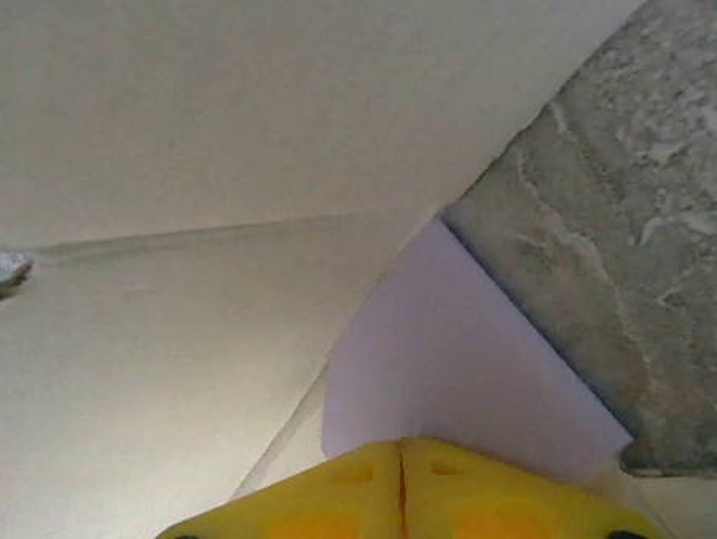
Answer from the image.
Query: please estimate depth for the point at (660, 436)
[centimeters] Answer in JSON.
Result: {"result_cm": 7.1}
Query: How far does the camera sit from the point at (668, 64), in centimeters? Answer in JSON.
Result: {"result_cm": 6.1}
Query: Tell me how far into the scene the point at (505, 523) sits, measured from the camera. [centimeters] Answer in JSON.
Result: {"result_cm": 7.3}
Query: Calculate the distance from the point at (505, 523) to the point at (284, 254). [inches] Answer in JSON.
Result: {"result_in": 1.6}
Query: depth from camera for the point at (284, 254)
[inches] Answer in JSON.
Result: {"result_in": 3.0}
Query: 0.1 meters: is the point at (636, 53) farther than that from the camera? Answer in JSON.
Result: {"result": false}
